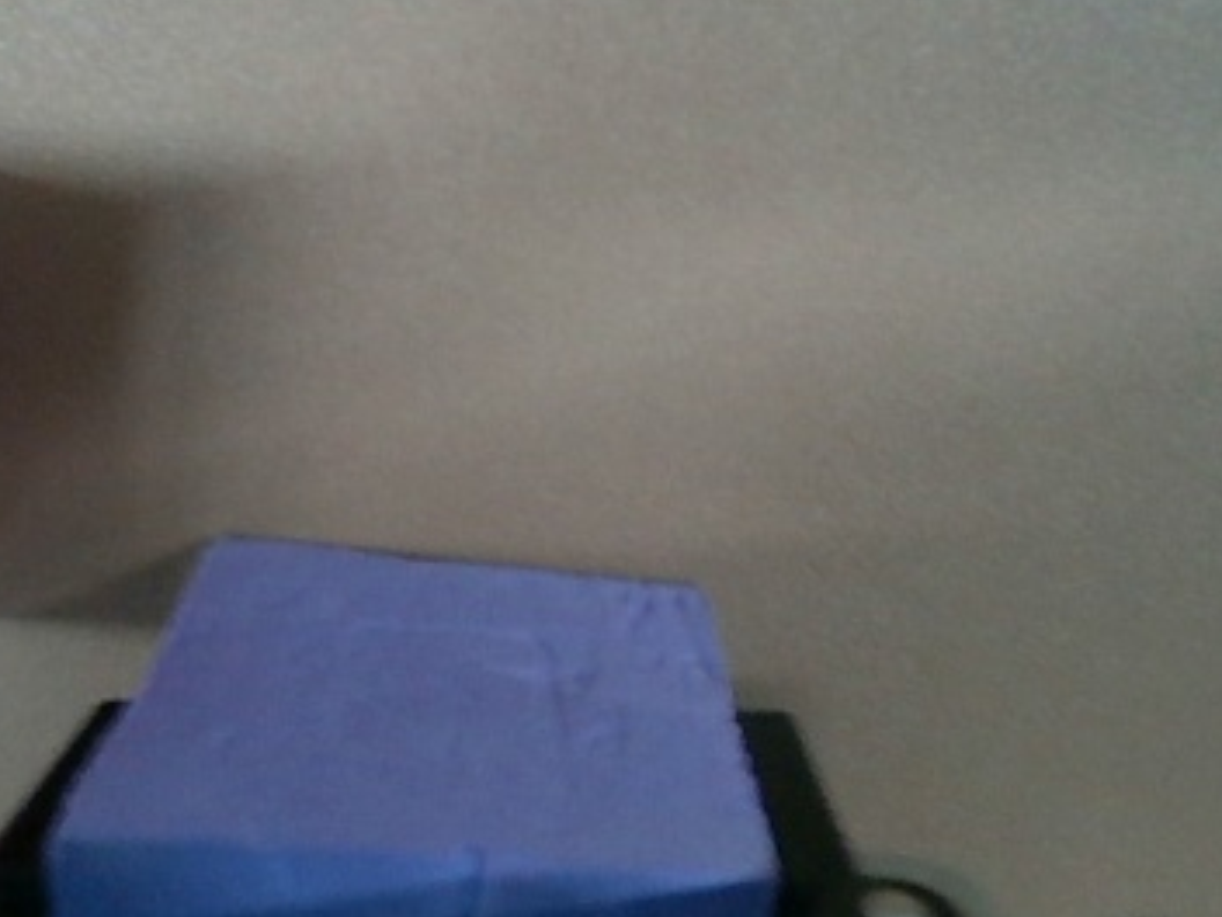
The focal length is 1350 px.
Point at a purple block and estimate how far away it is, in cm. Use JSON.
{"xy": [414, 842], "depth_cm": 11.4}
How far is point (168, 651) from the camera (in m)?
0.139
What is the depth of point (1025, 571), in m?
0.169
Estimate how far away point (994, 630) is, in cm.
17.1
